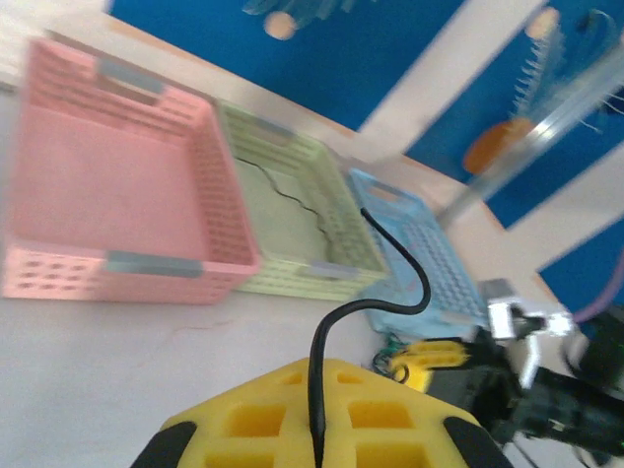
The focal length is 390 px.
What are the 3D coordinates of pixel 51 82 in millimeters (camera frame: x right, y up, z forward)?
(-300, 175, 443)

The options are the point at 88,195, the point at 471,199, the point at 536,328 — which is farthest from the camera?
the point at 471,199

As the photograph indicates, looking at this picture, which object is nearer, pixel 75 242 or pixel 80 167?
pixel 75 242

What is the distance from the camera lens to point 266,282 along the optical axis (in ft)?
1.486

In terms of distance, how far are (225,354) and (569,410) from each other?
12.16 inches

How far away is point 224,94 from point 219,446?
1.856 ft

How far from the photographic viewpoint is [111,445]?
288 millimetres

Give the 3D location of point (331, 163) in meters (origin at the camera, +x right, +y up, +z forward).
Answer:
(0.033, 0.120, 0.657)

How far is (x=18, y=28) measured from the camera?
428 mm

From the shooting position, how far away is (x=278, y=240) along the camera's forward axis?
55.9 centimetres

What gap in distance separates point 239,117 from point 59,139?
9.45 inches

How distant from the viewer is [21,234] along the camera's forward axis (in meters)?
0.346

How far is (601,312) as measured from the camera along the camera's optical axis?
12.36 inches

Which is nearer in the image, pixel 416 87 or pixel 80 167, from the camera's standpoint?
pixel 80 167

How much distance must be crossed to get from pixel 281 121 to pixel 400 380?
0.443 meters

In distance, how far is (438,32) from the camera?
1.918 ft

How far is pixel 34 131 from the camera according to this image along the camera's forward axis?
16.86 inches

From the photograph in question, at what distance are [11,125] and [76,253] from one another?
9.89 inches

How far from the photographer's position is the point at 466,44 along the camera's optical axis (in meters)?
0.617

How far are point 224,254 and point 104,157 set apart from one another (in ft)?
0.636

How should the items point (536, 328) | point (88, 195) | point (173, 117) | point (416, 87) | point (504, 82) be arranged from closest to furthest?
point (536, 328) → point (88, 195) → point (173, 117) → point (416, 87) → point (504, 82)

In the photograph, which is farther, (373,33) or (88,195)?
(373,33)

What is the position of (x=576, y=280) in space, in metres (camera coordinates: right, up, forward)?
(0.515, -0.090, 0.745)
